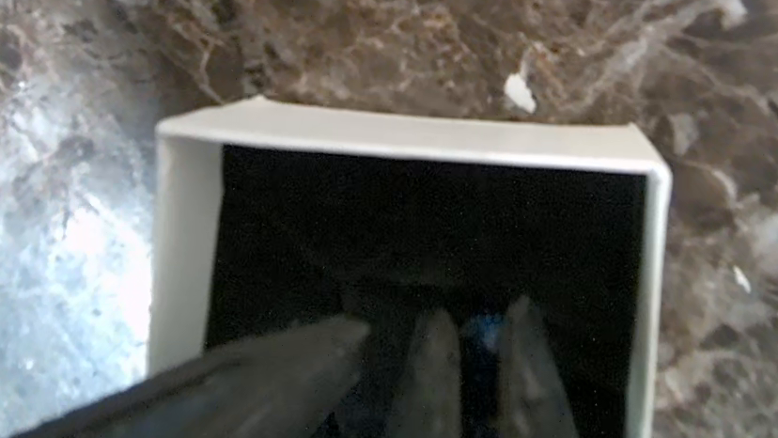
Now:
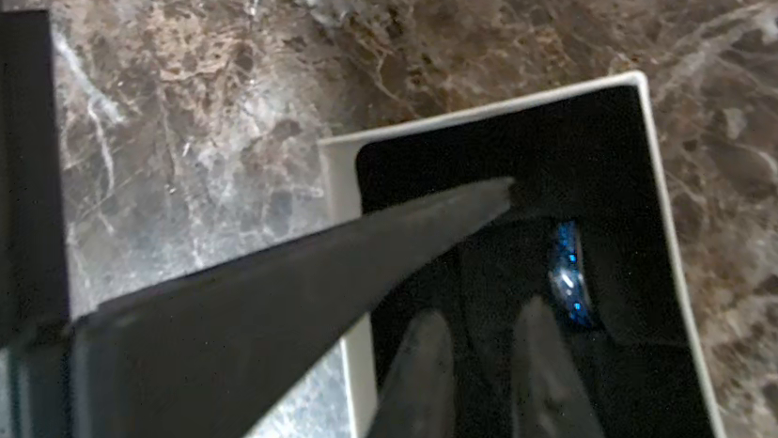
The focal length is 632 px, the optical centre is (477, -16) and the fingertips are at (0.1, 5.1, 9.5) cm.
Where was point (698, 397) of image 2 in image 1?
out of view
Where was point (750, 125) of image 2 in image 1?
[702, 136]
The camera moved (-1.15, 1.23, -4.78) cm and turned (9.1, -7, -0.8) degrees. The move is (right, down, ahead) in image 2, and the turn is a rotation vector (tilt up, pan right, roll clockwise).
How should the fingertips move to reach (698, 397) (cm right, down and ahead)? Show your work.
Same point in image 1: out of view, so can't triangulate
Estimated depth ≈ 13.6 cm
Right of the camera ≈ 4.8 cm
Down from the camera ≈ 8.3 cm
From the fingertips = (right, down, depth) − fingertips = (4.8, 8.3, 13.6) − (0.1, 5.1, 9.5) = (4.7, 3.2, 4.1) cm
Is that point where the fingertips would close? no
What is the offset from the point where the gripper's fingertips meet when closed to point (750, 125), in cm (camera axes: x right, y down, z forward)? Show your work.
Same point in image 1: (702, 136)
Lens distortion: small
With the camera's turn undone = (702, 136) rotated by (-9.1, 7, 0.8) degrees = (806, 264)
Shift in y = 264 − 125 = 139 px
Pixels from centre = 264 − (-16) = 280 px
Depth = (focal length × move down − pixels from centre × move ahead) / shift = (632 × 1.23 − 280 × (-4.78)) / 139 = (777.36 − (-1338.4)) / 139 = 2115.76 / 139 = 15.2 cm
Right of the camera ≈ 6.6 cm
Down from the camera ≈ 3.2 cm
From the fingertips = (right, down, depth) − fingertips = (6.6, 3.2, 15.2) − (0.1, 5.1, 9.5) = (6.5, -1.9, 5.7) cm
Is that point where the fingertips would close? no
